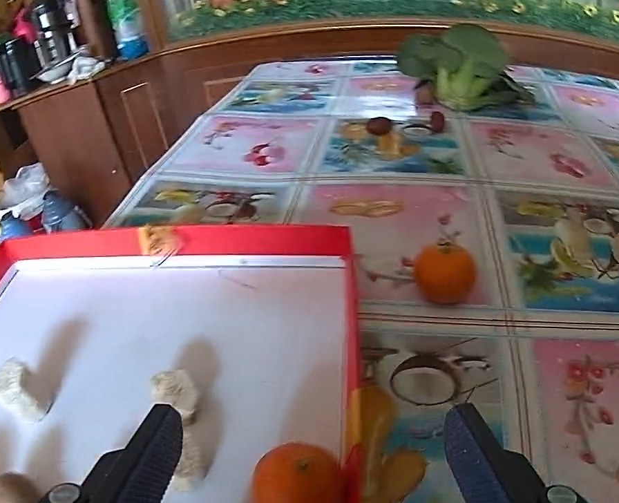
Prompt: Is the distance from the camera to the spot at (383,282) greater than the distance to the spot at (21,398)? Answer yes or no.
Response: Yes

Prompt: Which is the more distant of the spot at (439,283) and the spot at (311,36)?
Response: spot at (311,36)

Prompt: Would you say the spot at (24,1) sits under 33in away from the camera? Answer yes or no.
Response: No

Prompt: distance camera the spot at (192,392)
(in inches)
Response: 6.8

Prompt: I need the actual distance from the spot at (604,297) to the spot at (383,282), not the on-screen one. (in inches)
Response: 5.5

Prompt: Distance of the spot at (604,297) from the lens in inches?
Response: 8.4

